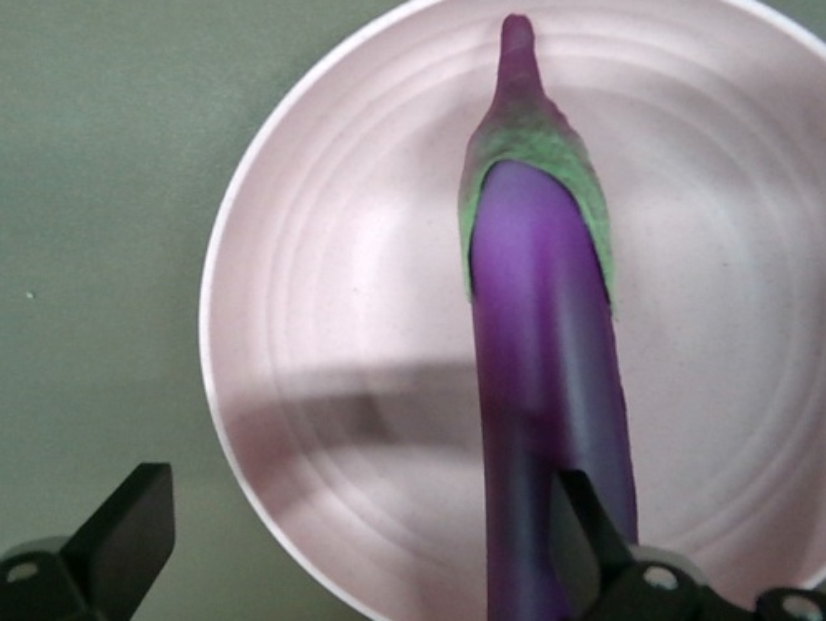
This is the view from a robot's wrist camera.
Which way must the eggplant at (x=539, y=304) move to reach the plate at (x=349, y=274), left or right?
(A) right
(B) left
B
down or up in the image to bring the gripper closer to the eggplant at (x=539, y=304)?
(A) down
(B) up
B
